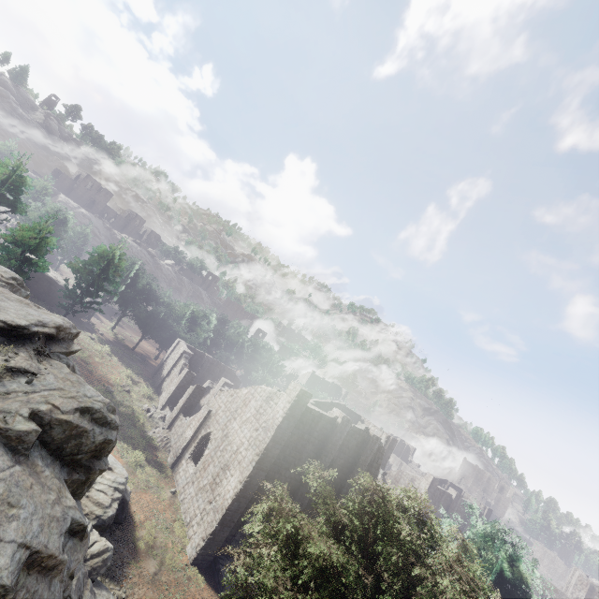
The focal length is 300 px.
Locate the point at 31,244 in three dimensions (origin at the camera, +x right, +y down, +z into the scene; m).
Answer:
(-21.00, -4.29, 23.45)

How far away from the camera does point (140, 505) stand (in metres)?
20.2

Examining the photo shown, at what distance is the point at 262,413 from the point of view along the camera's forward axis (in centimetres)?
2255

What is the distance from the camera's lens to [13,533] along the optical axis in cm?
436

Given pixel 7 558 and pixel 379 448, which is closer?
pixel 7 558

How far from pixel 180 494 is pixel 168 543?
4.99 m

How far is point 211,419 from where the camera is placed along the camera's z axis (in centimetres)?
2694

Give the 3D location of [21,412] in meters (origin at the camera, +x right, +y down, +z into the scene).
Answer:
(-5.75, 2.33, 6.18)

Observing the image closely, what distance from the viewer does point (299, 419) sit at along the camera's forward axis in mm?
21516

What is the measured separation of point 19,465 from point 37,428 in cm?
76

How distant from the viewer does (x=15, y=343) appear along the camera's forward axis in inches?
325

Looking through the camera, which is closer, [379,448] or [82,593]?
[82,593]

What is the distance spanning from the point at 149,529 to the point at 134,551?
2026mm

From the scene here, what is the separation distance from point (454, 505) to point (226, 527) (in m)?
37.5

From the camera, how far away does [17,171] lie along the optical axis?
29391 millimetres

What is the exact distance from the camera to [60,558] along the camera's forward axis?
5020 mm

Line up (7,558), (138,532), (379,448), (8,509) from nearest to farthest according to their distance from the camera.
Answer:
(7,558)
(8,509)
(138,532)
(379,448)

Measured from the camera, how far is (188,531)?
20891 millimetres

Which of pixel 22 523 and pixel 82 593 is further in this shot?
pixel 82 593

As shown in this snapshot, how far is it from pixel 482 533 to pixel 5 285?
31.7 meters

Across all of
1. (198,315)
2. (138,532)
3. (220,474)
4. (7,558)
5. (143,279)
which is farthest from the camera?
(198,315)

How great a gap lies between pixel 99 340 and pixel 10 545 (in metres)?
44.1

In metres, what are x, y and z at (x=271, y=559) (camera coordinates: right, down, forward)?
(-1.24, 11.68, 13.47)
